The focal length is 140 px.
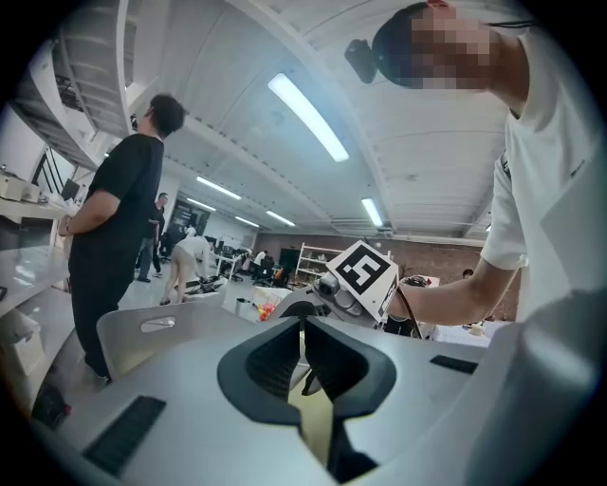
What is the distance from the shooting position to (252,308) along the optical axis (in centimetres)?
297.3

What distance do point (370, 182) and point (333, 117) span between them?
56.93 inches

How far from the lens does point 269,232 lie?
19.309ft

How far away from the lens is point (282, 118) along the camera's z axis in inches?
47.64

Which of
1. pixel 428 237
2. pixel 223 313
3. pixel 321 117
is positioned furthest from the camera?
pixel 428 237

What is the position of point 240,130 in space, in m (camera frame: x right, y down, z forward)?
(-1.015, -1.914, 1.863)

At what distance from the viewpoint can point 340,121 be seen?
1.447 metres

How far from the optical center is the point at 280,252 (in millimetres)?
5613

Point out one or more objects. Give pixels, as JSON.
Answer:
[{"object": "basket", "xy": [153, 327]}]

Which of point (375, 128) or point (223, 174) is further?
point (223, 174)

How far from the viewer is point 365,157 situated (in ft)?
5.578

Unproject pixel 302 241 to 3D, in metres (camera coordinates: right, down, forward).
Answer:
(-0.021, -0.225, 5.477)

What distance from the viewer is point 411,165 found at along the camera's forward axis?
5.637 ft

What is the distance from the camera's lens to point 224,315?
306 mm

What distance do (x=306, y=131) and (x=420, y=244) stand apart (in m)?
4.103

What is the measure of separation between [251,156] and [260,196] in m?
1.870

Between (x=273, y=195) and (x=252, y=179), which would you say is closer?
(x=252, y=179)

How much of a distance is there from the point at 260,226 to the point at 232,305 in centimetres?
332.9
